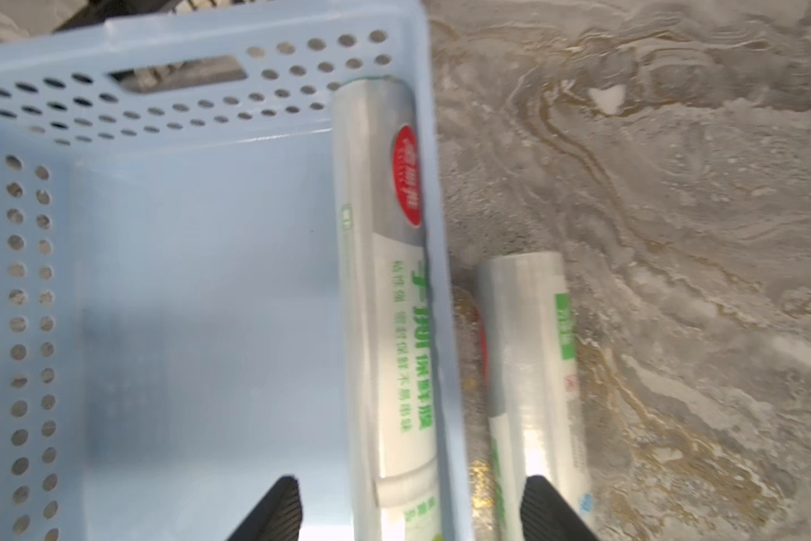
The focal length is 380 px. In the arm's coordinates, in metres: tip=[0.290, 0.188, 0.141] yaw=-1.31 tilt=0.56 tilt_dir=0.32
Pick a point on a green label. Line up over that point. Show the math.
Green label: pixel (561, 298)
Going straight down, the gripper lands at: (426, 426)
Gap right in the image ~ 0.069 m
Gap up in the image ~ 0.055 m
Image right, in the arm's axes = (cos(yaw), sin(yaw)) = (cos(-1.31), sin(-1.31)) = (0.258, -0.966)
Image up, in the arm's axes = (-sin(yaw), cos(yaw)) = (0.966, 0.258)
Move = gap right * image right + gap up * image up = 0.069 * (0.258, -0.966) + 0.055 * (0.966, 0.258) = (0.071, -0.052) m
Target = tip + move = (0.290, 0.188) + (0.071, -0.052) = (0.361, 0.136) m
Distance to move = sqrt(0.071**2 + (-0.052)**2) = 0.088 m
Lined up before moving (within 0.02 m)? 0.088 >= 0.02, so no
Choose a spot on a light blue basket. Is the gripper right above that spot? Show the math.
Light blue basket: pixel (132, 318)
Going straight down, the gripper lands at: (426, 426)
Gap right in the image ~ -0.187 m
Gap up in the image ~ 0.045 m
Image right, in the arm's axes = (cos(yaw), sin(yaw)) = (cos(-1.31), sin(-1.31)) = (0.258, -0.966)
Image up, in the arm's axes = (-sin(yaw), cos(yaw)) = (0.966, 0.258)
Move = gap right * image right + gap up * image up = -0.187 * (0.258, -0.966) + 0.045 * (0.966, 0.258) = (-0.005, 0.192) m
Target = tip + move = (0.290, 0.188) + (-0.005, 0.192) = (0.285, 0.380) m
Distance to move = sqrt((-0.005)**2 + 0.192**2) = 0.192 m
Lined up (within 0.02 m)? 0.192 >= 0.02, so no
